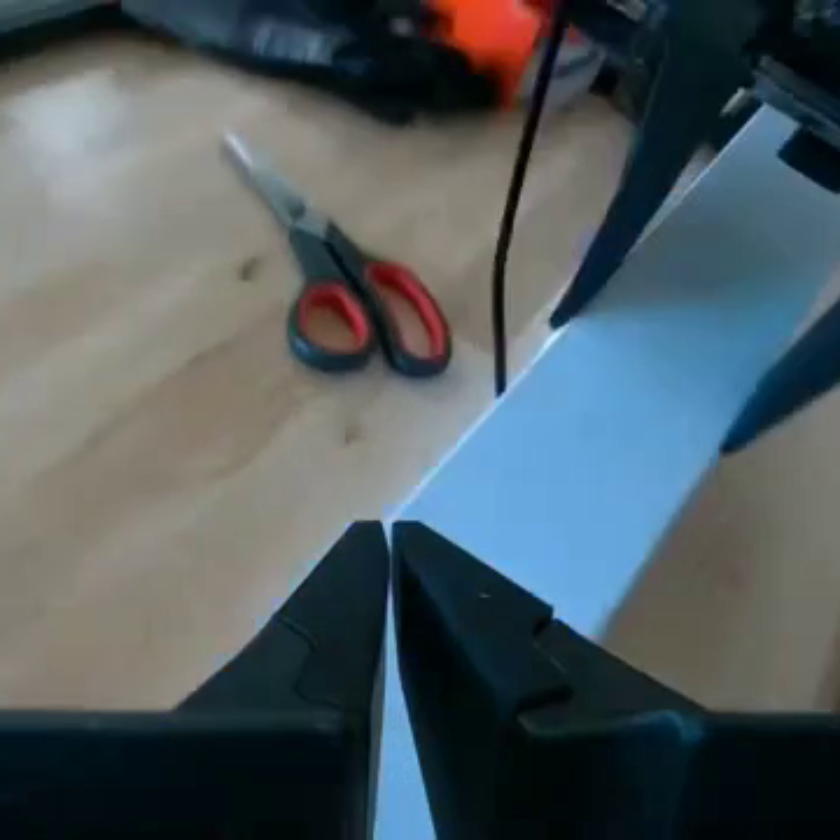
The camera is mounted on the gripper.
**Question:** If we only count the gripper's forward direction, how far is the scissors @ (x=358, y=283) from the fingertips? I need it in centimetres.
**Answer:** 25.2 centimetres

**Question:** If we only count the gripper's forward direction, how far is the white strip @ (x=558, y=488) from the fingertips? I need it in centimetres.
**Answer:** 7.0 centimetres

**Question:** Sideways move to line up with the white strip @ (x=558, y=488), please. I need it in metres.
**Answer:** right: 0.049 metres

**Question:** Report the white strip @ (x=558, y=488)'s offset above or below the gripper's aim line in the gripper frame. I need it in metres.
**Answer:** down: 0.020 metres

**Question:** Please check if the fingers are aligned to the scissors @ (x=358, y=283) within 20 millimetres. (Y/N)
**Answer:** Y

